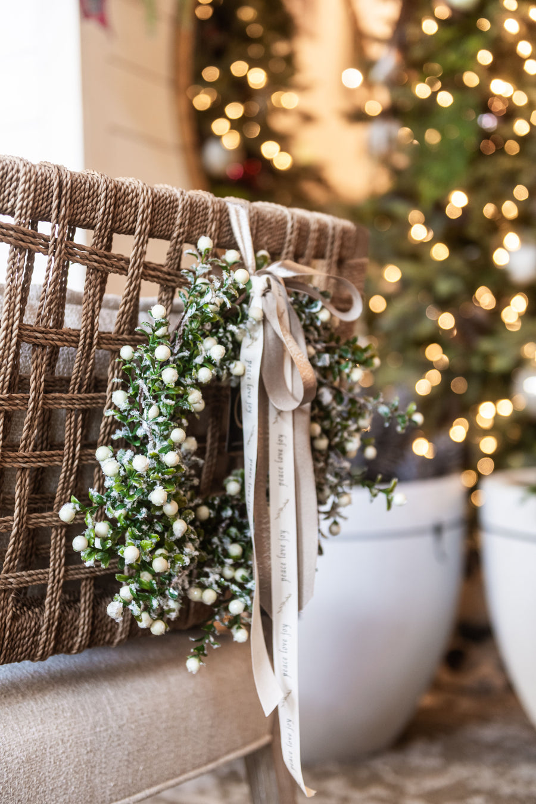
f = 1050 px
Q1. Tell me how far it is between the white planter pot at column 379, row 617 and the printed ribbon at column 283, row 473. A rough figure will do.
A1. about 65 centimetres

Q2. how wide is the snowed berry wreath at column 168, row 459, more than 50 centimetres? Write 1 for yes and 0 for no.
A2. 0

Q3. From the camera's point of view, which is nearer: the printed ribbon at column 283, row 473 or the white planter pot at column 379, row 617?
A3. the printed ribbon

Q4. Which is bigger, really: the printed ribbon at column 283, row 473 or the white planter pot at column 379, row 617?
A4. the printed ribbon

Q5. How far away from the viewer does the snowed berry wreath at column 168, row 459 sit? A rough figure will do.
A5. about 83 centimetres

